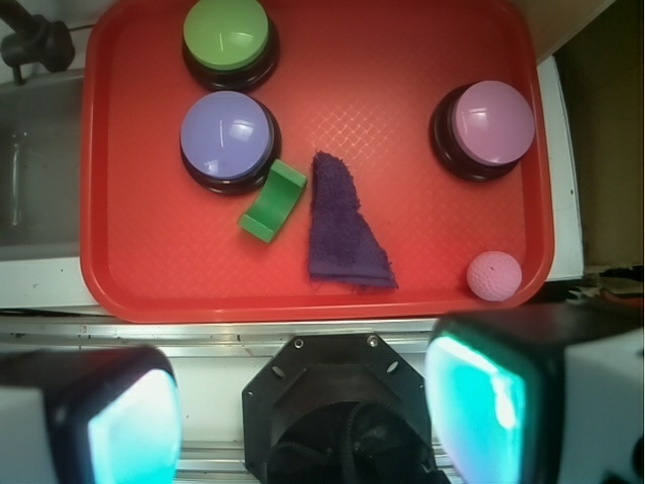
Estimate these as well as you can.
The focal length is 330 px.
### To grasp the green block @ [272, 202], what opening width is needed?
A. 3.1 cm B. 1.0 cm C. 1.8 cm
A

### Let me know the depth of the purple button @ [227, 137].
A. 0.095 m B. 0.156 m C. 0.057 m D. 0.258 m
D

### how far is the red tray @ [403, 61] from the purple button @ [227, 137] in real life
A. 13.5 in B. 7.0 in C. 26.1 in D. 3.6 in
B

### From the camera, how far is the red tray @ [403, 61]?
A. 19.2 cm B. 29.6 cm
B

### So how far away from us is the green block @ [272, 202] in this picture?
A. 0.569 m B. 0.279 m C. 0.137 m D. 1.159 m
B

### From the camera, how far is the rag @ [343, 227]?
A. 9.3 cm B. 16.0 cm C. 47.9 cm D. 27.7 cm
D

